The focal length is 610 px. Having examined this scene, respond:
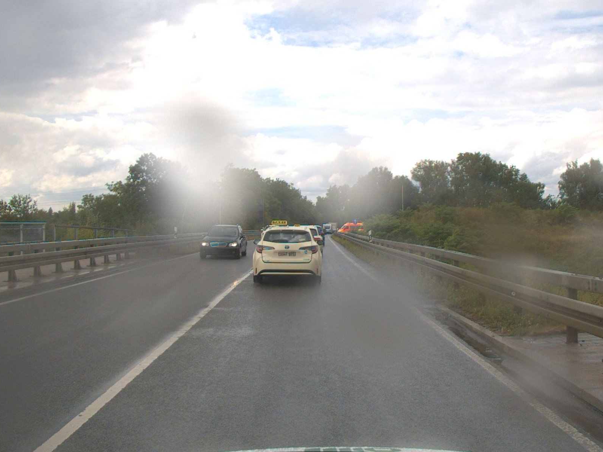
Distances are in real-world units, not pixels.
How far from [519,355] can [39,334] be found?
20.8 feet

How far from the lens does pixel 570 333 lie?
773cm

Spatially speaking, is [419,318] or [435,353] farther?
[419,318]

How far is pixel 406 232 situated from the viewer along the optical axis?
178 ft

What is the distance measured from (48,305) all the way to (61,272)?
614 centimetres

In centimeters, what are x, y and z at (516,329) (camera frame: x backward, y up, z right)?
(-864, -141, 308)

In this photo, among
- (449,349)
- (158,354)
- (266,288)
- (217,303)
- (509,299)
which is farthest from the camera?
(266,288)

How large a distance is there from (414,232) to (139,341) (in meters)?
49.6

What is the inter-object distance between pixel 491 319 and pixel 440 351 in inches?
101

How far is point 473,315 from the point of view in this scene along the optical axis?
10.7 meters

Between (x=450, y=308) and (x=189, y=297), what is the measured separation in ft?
17.7

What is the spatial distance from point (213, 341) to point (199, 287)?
22.4 ft

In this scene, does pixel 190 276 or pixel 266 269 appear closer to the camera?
pixel 266 269

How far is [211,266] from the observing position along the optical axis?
21790mm

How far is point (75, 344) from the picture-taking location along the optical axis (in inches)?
305

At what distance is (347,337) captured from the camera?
8.45 meters

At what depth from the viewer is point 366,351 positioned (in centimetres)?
747

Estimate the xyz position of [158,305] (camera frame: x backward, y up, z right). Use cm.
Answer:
(-1163, -143, -271)

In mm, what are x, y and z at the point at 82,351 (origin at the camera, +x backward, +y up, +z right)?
(-7426, -1444, -2634)

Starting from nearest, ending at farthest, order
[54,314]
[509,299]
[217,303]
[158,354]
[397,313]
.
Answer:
[158,354], [509,299], [54,314], [397,313], [217,303]

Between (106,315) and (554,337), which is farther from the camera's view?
(106,315)

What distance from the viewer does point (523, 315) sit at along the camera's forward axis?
29.5ft

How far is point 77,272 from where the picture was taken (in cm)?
1729
